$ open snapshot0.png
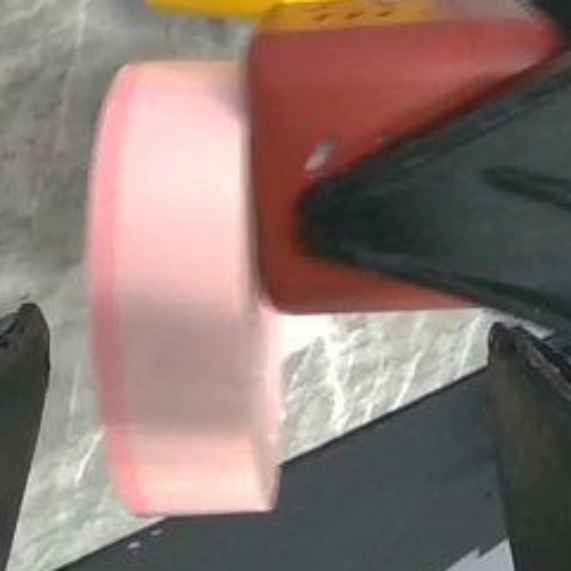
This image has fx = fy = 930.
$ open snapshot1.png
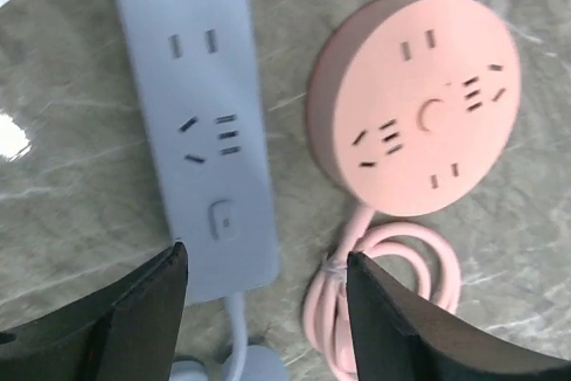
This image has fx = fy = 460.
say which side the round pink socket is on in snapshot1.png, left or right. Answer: right
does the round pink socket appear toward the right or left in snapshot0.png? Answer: left
